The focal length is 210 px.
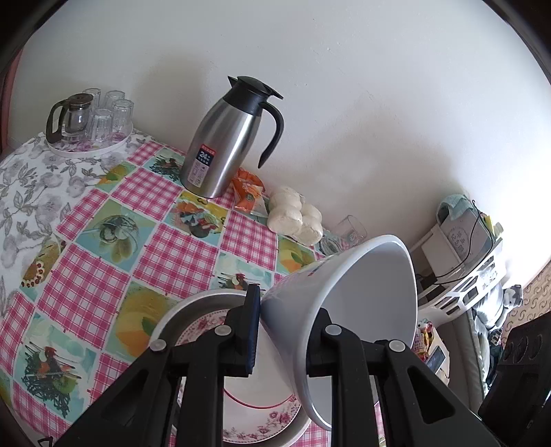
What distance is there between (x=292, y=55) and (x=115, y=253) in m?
0.568

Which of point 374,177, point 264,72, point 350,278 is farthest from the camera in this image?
point 374,177

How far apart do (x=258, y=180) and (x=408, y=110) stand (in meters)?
0.494

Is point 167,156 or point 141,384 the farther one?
point 167,156

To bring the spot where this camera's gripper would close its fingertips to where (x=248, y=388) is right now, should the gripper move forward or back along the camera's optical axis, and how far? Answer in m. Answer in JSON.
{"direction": "forward", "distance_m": 0.036}

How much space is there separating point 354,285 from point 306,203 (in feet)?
1.407

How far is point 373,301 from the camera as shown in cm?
14.4

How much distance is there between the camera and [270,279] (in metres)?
0.421

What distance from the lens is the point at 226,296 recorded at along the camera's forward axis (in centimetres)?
27.3

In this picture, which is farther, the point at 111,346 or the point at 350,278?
the point at 111,346

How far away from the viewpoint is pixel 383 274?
0.440 feet

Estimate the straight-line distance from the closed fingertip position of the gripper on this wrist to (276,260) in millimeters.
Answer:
331

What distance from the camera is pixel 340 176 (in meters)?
0.606

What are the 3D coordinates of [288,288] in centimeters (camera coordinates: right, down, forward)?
(0.6, 2.5, 9.9)

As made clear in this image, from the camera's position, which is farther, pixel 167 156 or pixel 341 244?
pixel 341 244

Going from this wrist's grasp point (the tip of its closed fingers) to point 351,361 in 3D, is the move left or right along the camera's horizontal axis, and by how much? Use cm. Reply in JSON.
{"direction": "right", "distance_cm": 2.6}

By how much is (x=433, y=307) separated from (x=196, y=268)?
80.2cm

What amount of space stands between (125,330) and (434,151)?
887 millimetres

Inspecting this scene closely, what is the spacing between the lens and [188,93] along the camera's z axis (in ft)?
1.430

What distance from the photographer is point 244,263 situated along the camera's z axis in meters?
0.406

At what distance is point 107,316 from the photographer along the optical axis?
0.203 meters

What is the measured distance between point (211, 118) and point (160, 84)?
0.889 feet

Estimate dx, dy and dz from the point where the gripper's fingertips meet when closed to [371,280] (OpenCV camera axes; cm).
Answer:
(7.1, -0.2, 1.1)

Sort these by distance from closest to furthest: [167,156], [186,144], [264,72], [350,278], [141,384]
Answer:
[141,384]
[350,278]
[264,72]
[167,156]
[186,144]

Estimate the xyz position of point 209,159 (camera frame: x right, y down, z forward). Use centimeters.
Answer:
(-13.2, -15.7, 39.7)

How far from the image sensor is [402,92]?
40.4cm

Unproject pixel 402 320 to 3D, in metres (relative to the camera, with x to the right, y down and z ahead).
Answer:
(0.096, 0.063, 0.128)
